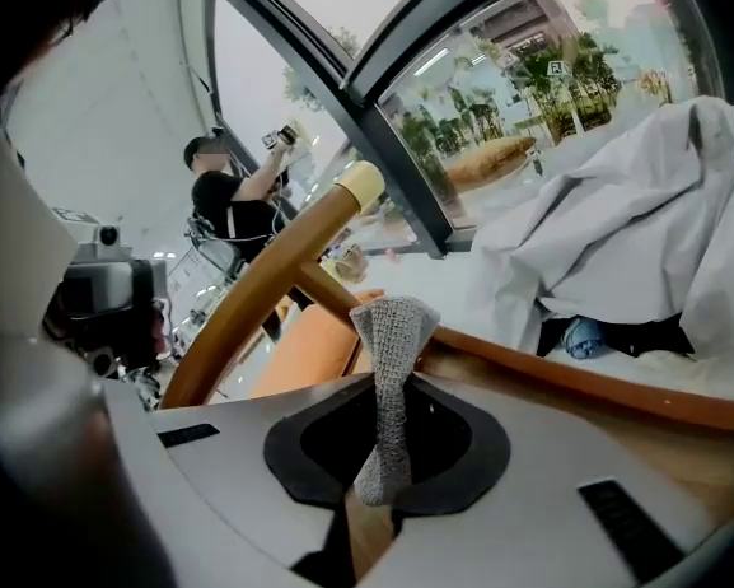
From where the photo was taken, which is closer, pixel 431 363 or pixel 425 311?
pixel 425 311

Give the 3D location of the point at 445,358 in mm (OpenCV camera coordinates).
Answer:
(58, 49, 134)

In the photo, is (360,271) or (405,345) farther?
(360,271)

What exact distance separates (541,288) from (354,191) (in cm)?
38.4

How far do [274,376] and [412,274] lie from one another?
2.042ft

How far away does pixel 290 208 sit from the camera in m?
1.856

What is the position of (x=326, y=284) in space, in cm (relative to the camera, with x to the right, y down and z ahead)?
(-2.5, -0.6, 11.9)

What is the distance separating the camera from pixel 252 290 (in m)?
0.097

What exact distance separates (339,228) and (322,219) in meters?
0.012

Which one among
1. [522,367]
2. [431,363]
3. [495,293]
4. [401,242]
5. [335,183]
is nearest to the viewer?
[522,367]

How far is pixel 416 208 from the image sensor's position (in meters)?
0.612

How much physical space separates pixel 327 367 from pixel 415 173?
0.658 meters

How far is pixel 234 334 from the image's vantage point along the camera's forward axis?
9.4 cm

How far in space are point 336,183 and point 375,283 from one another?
0.852 metres

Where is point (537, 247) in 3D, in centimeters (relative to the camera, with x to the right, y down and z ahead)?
(27.6, -7.3, 23.6)

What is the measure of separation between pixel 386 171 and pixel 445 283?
42.4 cm

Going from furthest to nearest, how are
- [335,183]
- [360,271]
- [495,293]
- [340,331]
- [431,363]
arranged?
[360,271]
[340,331]
[495,293]
[431,363]
[335,183]

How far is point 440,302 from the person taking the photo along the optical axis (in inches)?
22.72

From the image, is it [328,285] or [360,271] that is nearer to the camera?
[328,285]

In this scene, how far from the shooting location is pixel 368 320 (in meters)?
0.109

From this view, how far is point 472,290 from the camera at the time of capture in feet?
1.514

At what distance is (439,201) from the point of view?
2.114ft

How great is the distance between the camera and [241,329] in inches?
3.78
